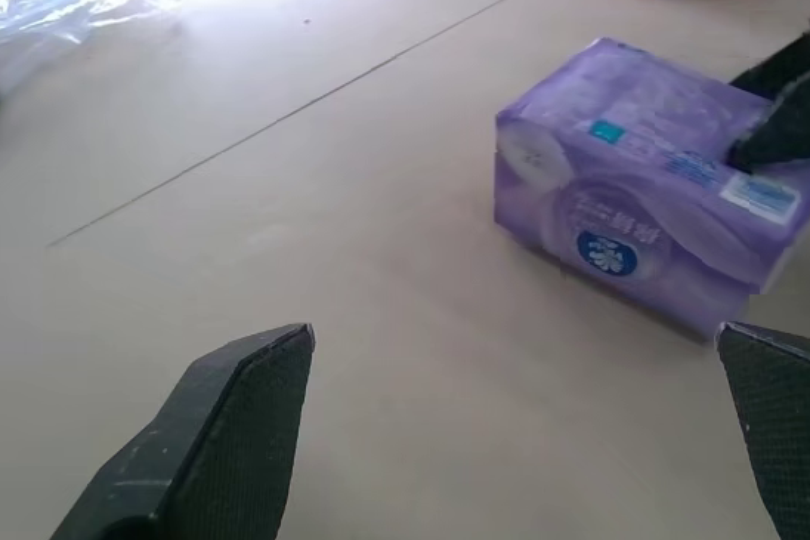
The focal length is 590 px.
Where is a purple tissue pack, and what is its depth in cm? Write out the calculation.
Position in the image: (615, 181)
Opposite edges: (514, 103), (789, 247)
Span in pixels = √((789 - 514)² + (247 - 103)²) = 310 px
True span ≈ 11.7 cm
Distance = focal length · true span / span in pixels = 590 · 11.7 / 310 = 22.3 cm
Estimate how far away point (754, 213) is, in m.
0.20
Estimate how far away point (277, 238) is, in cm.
27.5
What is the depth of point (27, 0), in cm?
42.6
